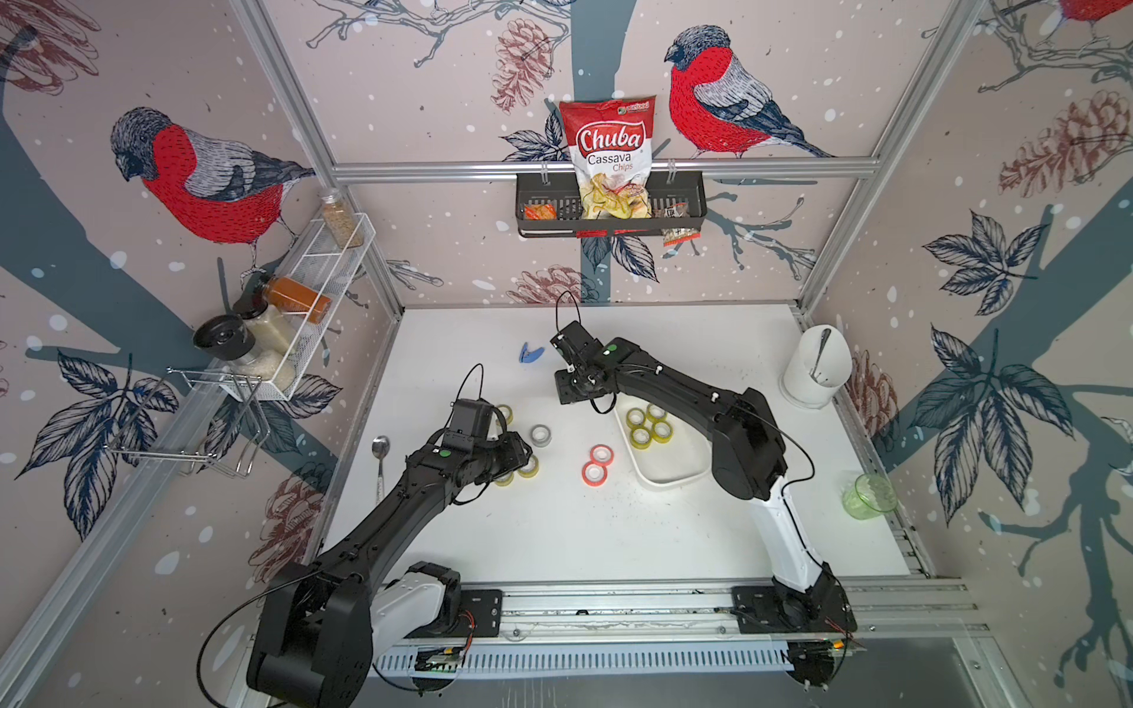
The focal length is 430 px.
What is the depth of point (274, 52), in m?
0.755
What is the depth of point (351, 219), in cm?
88.1
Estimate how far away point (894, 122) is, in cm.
87.1
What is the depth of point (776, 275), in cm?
122.2
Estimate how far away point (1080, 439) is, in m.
0.590
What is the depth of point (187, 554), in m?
0.625
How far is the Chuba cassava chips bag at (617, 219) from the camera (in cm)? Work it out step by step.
Edge pixels: (585, 219), (649, 219)
Physical size ≈ 13.6 cm
Size in pixels = 649 − 585 = 64 px
Distance from the camera = focal length × physical size / size in pixels = 430 × 13.6 / 64 = 91.4 cm
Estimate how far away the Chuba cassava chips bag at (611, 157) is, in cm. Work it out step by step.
Edge pixels: (570, 157), (652, 157)
Physical size ≈ 16.1 cm
Size in pixels = 652 − 570 = 82 px
Distance from the camera = focal length × physical size / size in pixels = 430 × 16.1 / 82 = 84.4 cm
